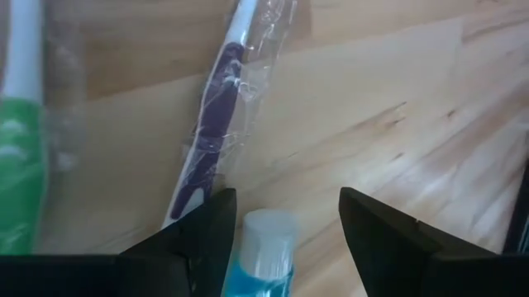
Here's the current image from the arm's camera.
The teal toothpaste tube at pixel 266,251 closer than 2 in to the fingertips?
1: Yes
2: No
1
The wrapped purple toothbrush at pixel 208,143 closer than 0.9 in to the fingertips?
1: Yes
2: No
2
